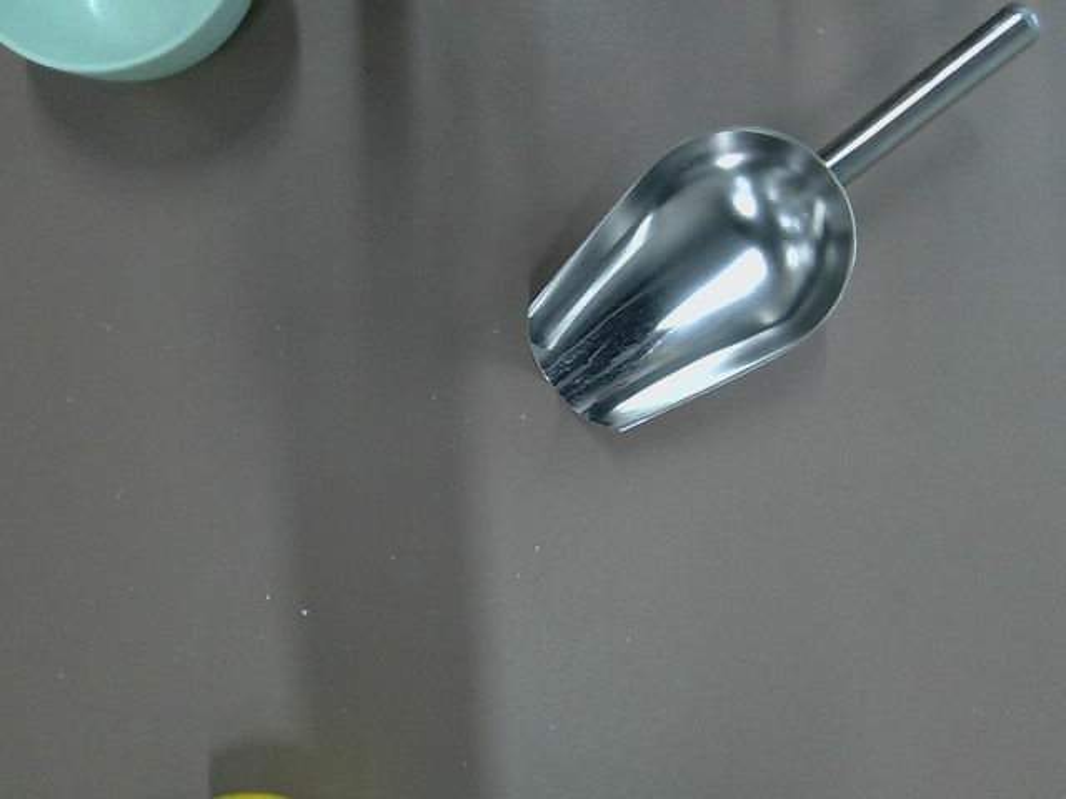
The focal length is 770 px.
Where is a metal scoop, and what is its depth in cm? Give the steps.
Position in the image: (700, 277)
Edge pixels: (754, 128), (839, 297)
Apparent size = √((839 - 754)² + (297 - 128)²) = 189 px
Physical size ≈ 7.9 cm
Distance = focal length × physical size / apparent size = 770 × 7.9 / 189 = 32.2 cm
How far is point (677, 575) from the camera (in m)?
0.37
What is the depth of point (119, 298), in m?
0.38
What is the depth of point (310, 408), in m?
0.38
